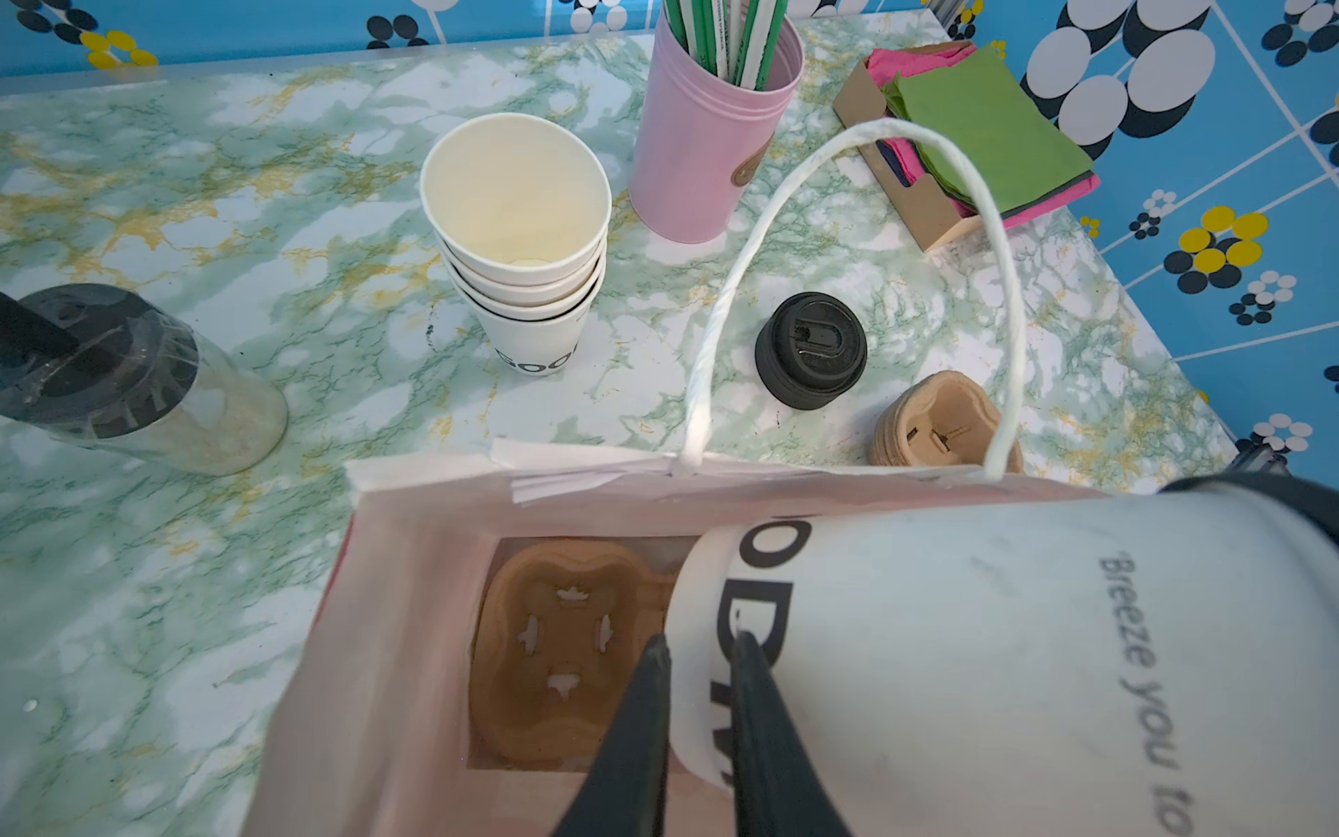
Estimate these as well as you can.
In a mirrored, selfie-style preview of this shot, which way from the brown cup carrier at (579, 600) is the black lid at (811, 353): left or right? Left.
If the brown cup carrier and the black lid swapped places, on which side of the brown cup carrier would the black lid then be in the image, right or left? Left.
Turn the image a quarter turn anticlockwise: which of the black lid or the brown cup carrier is then nearer the left-hand edge? The black lid.
When handing tools across in bottom-to-top image order, which of the brown cup carrier or the black lid passes over last? The black lid.
